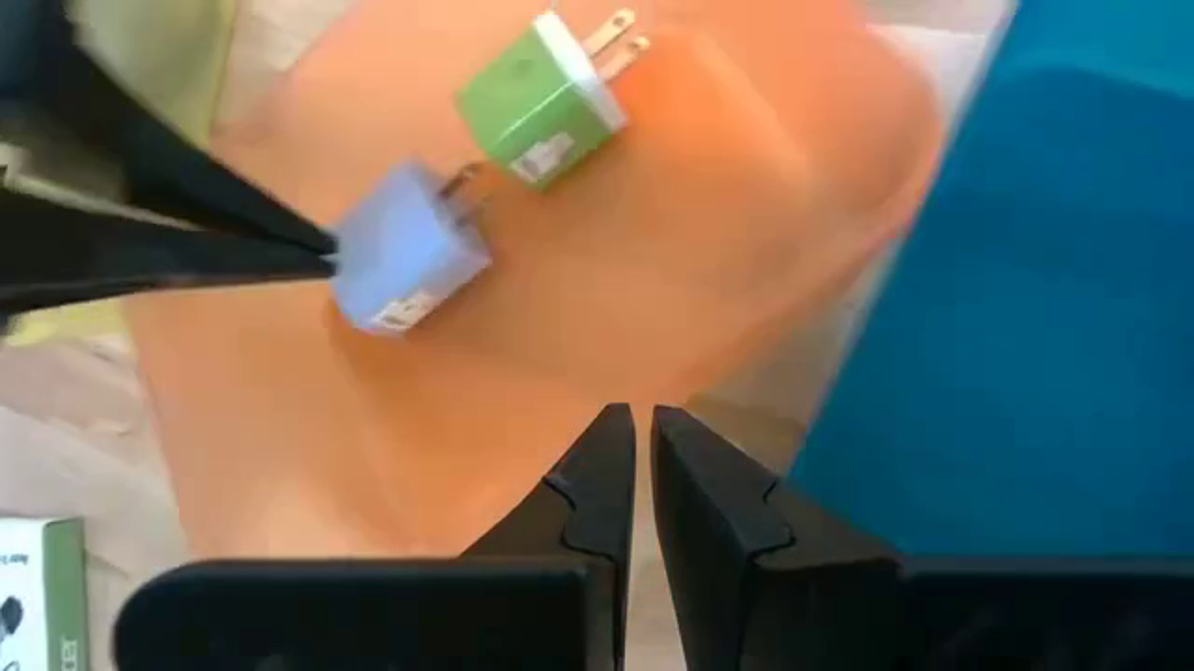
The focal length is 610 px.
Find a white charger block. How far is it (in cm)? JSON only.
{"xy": [413, 254], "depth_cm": 18.8}
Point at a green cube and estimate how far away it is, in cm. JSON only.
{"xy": [541, 112], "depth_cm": 17.3}
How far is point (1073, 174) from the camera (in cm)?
16.2
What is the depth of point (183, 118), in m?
0.252
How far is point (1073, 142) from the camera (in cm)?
16.2
